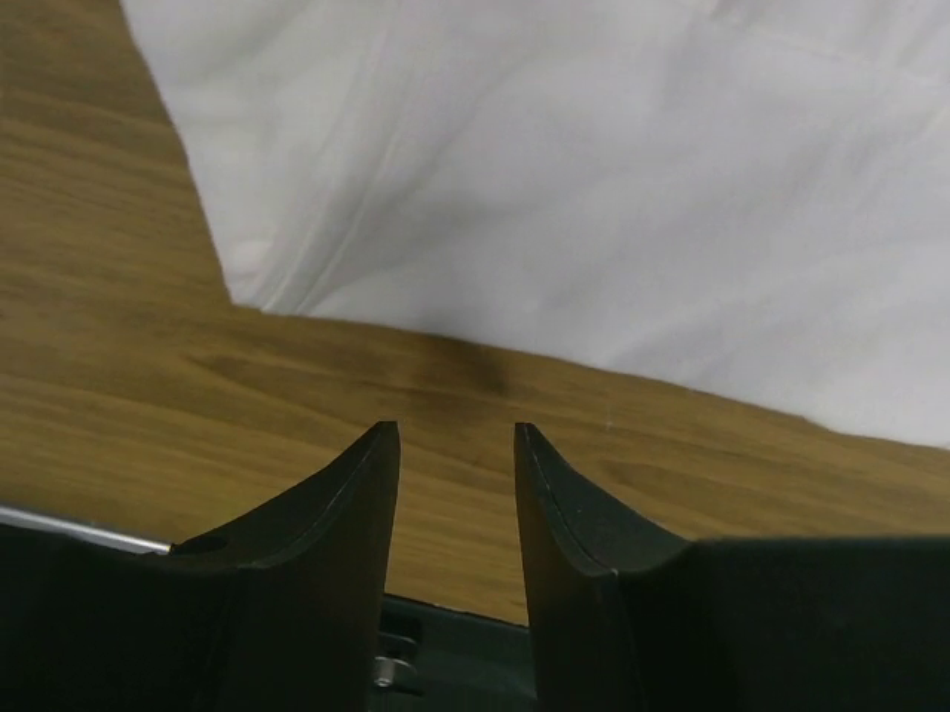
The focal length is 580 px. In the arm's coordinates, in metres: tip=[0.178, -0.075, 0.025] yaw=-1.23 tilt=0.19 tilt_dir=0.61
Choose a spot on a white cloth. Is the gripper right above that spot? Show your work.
White cloth: at (690, 193)
Spot straight below the gripper: (458, 393)
Offset right in the image ≈ 0.049 m
Offset up in the image ≈ 0.060 m
Image right, in the arm's axes = (cos(yaw), sin(yaw)) = (cos(-1.23), sin(-1.23)) = (0.334, -0.942)
Image up, in the arm's axes = (-sin(yaw), cos(yaw)) = (0.942, 0.334)
Move = offset right * image right + offset up * image up = 0.049 * (0.334, -0.942) + 0.060 * (0.942, 0.334) = (0.073, -0.026) m
Goal = tip + move = (0.178, -0.075) + (0.073, -0.026) = (0.251, -0.101) m
Length of the move = sqrt(0.073^2 + (-0.026)^2) = 0.077 m
Lined up (within 0.02 m)? 0.077 >= 0.02, so no
